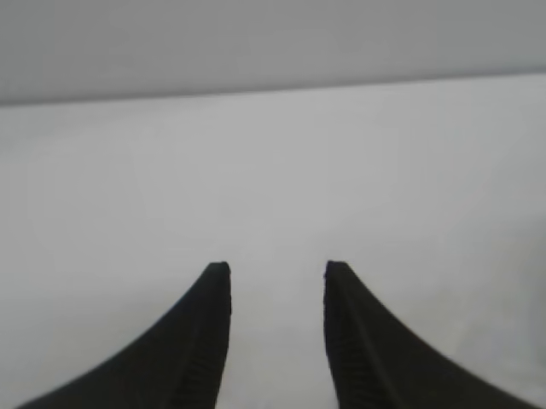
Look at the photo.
Q: I'd like the distance from the camera to point (491, 38). Measure in cm.
A: 44.1cm.
Q: Along the viewing direction, how far away is point (256, 158)? Measure in cm.
A: 36.2cm.
Q: Tell me the distance from the camera to point (251, 124). Measure in cm.
A: 40.1cm.
Q: How far back from the lens is point (173, 269)? Measure in cm.
A: 27.4cm.
Q: Roughly how far is point (251, 124) from point (256, 158) in the actual scene? Measure in cm.
A: 5.2cm.
Q: Depth-wise, point (58, 128) or point (518, 354): which comes first?
A: Point (518, 354).
Q: Depth to point (246, 25), please. Measure in cm.
A: 39.4cm.
